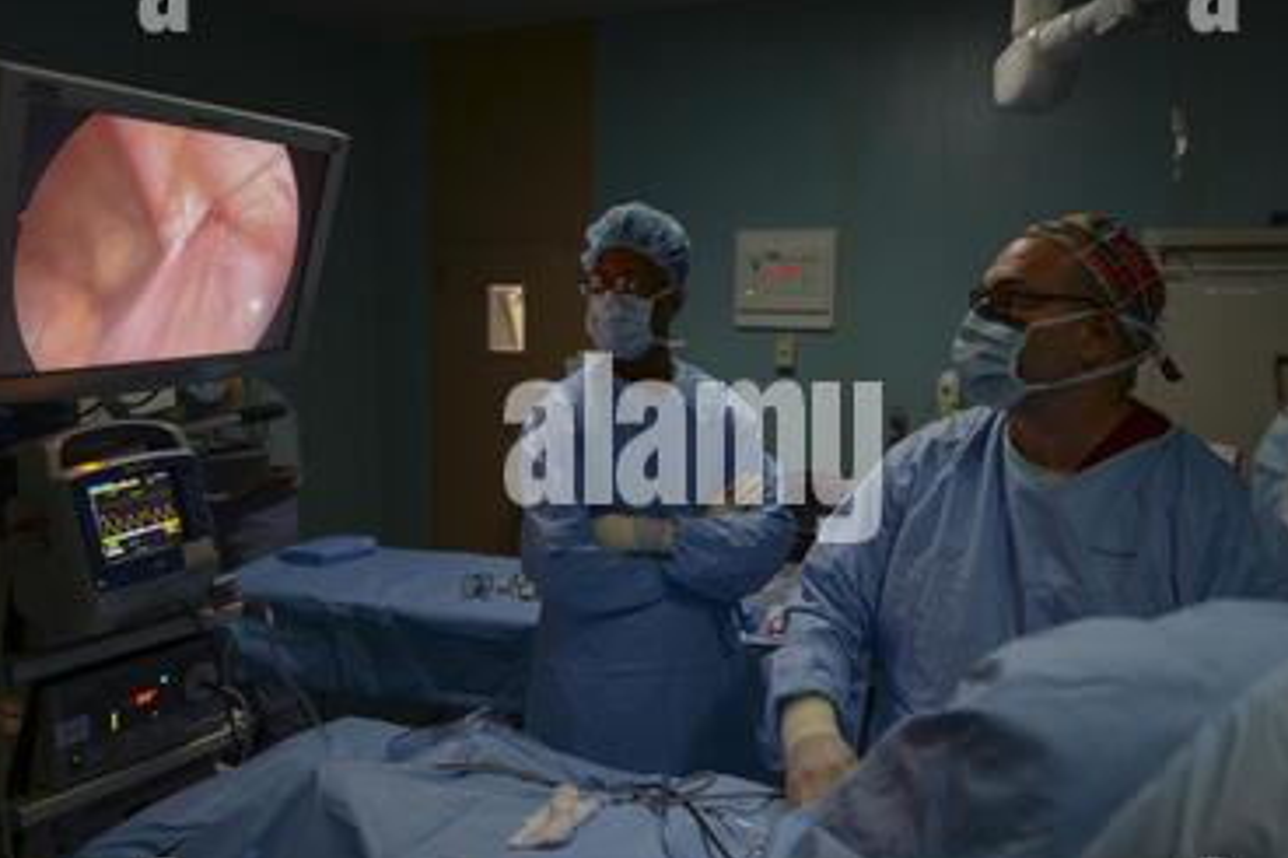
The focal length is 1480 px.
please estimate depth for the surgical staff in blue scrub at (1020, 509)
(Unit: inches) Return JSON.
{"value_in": 71.6}
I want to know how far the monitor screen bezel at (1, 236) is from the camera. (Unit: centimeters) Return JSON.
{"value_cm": 157.9}
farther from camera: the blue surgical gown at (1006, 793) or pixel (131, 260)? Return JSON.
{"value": "pixel (131, 260)"}
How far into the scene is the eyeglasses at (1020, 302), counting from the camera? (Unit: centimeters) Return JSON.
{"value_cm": 182.1}
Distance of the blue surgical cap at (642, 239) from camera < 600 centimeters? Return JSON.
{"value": true}
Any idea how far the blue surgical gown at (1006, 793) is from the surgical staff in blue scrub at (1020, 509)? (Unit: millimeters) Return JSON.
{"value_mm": 780}
